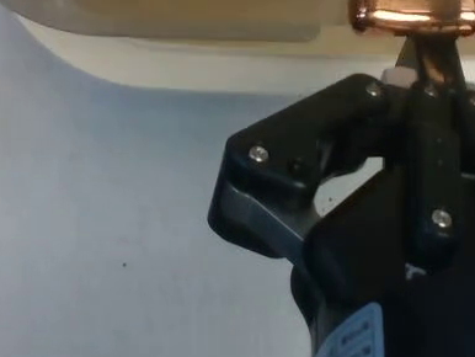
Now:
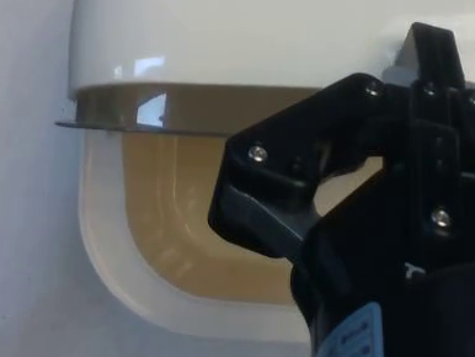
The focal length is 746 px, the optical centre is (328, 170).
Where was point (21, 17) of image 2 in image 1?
out of view
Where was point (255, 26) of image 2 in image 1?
out of view
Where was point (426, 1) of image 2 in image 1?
out of view
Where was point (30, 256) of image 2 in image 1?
out of view
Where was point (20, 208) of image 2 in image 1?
out of view
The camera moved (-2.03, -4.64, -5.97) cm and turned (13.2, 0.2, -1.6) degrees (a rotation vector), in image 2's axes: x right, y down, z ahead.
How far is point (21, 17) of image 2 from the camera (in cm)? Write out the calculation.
Same point in image 1: out of view, so can't triangulate
Depth ≈ 53.2 cm
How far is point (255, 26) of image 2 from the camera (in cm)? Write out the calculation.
Same point in image 1: out of view, so can't triangulate
Depth ≈ 27.3 cm
